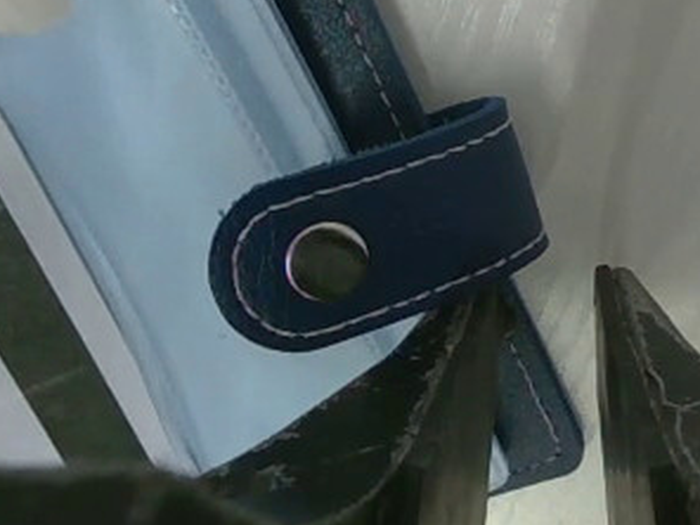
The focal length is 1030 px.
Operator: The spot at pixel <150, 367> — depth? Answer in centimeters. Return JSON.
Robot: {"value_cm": 16.9}
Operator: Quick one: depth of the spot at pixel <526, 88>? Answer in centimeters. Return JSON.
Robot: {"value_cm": 14.1}
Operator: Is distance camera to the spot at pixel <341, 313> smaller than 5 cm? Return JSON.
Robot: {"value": false}
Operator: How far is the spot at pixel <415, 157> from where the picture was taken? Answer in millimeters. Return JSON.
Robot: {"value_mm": 125}
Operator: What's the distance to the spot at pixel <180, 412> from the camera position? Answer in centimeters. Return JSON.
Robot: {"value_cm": 17.3}
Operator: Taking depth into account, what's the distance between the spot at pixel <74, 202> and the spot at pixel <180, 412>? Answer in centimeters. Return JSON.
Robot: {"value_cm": 3.8}
